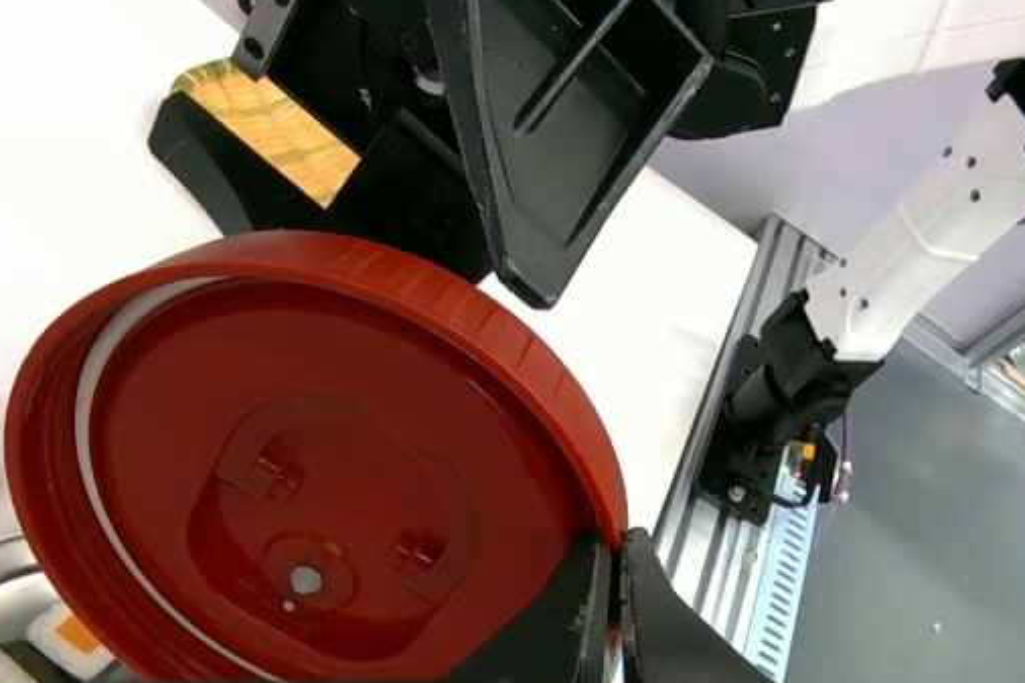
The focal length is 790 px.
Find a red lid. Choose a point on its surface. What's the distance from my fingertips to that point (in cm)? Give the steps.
Where the fingertips would meet: pixel (610, 549), depth ~ 14.9 cm
Red lid: pixel (314, 487), depth ~ 15.3 cm
Ahead = object depth - fingertip depth = 15.3 - 14.9 = 0.4 cm
Right of the fingertips ~ -5.7 cm
Down from the fingertips ~ -1.1 cm
Distance = sqrt(ahead**2 + right**2 + down**2) = sqrt(0.4**2 + (-5.7)**2 + (-1.1)**2) = 5.8 cm
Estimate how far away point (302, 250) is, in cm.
12.2
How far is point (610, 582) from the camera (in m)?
0.126
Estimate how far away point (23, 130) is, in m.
0.530
